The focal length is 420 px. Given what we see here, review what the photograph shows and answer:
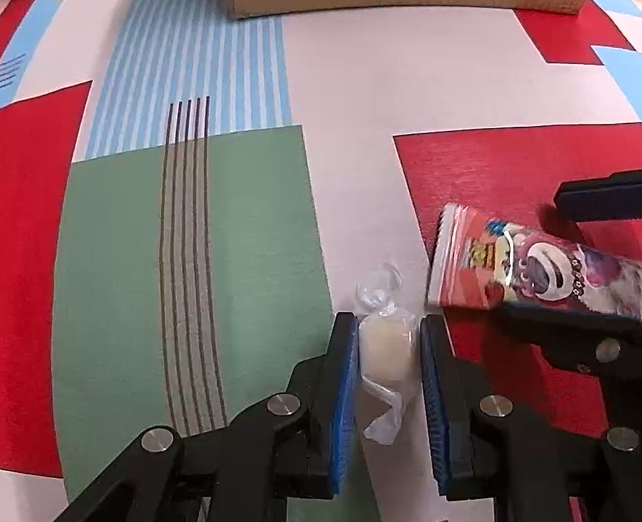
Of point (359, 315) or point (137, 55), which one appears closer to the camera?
point (359, 315)

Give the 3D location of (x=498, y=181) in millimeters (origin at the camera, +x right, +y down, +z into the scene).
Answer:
(73, -32, 160)

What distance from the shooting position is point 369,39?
7.63 inches

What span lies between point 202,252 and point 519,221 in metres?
0.12

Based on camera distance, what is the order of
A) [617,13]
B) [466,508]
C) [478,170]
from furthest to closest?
[617,13], [478,170], [466,508]

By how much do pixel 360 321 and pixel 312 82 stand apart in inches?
4.46

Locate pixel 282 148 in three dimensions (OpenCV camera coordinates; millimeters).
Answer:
(-17, -46, 167)

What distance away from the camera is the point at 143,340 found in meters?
0.14

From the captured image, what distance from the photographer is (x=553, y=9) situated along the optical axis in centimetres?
20.8

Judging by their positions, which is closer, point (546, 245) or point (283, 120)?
point (546, 245)

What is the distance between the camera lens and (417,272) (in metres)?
0.15

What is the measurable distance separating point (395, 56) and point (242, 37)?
3.21 inches

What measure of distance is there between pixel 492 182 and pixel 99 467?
0.19 metres

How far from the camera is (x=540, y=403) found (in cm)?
12.5

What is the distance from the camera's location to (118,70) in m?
0.19

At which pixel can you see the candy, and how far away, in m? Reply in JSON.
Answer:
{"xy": [387, 347], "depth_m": 0.122}

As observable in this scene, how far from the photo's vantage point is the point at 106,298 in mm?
143

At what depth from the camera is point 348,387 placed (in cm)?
9.3
